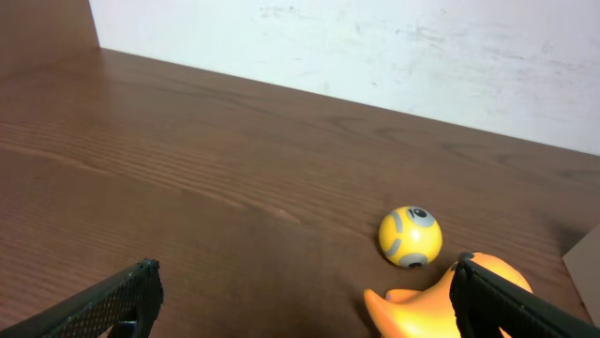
Would the yellow ball at (409, 229) have a bigger row number than the orange-yellow toy at (415, 314) in an image array where row 0 is the top? no
Rotating the image by a half turn, which half holds the orange-yellow toy at (415, 314), left or right? left
Assuming x increases rightward, does the yellow ball at (409, 229) have a smaller x-coordinate than the image's centre pixel? no
